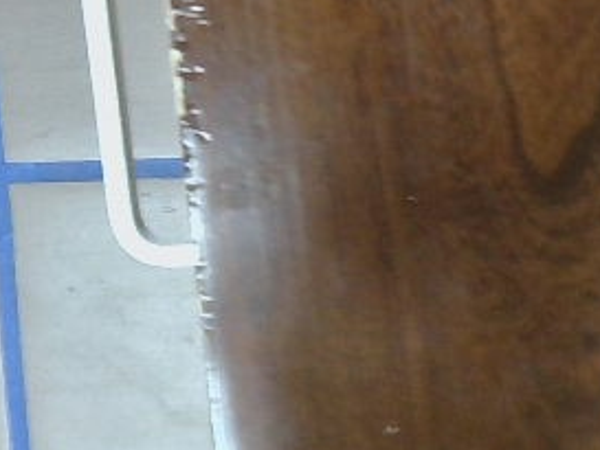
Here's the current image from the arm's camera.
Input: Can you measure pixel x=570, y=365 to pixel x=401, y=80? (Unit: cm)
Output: Around 9.6 cm.
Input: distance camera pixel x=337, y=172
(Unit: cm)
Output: Around 28.6 cm.
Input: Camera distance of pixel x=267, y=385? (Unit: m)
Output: Around 0.298 m.
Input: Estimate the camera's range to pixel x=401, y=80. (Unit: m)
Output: Around 0.281 m.
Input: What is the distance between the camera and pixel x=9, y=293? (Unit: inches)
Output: Around 20.3 in.
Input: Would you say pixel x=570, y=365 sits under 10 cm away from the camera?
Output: No.
